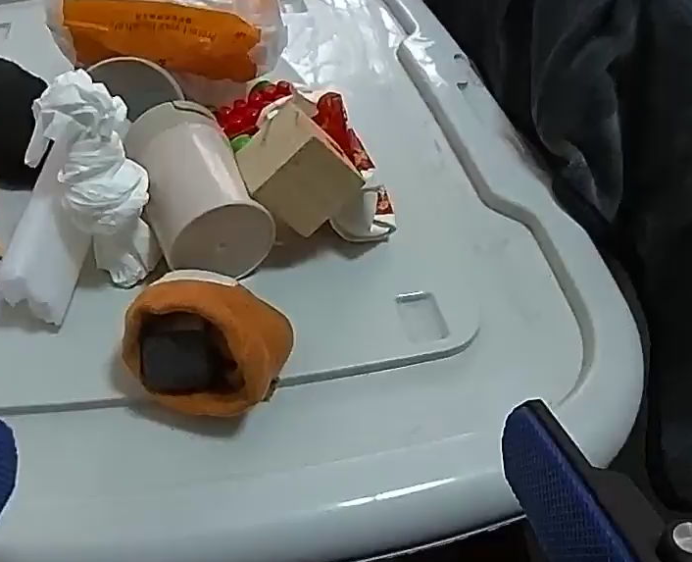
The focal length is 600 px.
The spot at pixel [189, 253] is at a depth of 0.234 m.
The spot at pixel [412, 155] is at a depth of 0.333 m.
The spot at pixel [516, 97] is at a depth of 0.396 m.
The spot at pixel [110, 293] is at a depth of 0.245 m.
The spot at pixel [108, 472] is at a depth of 0.197 m.
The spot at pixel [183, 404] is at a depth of 0.206 m.
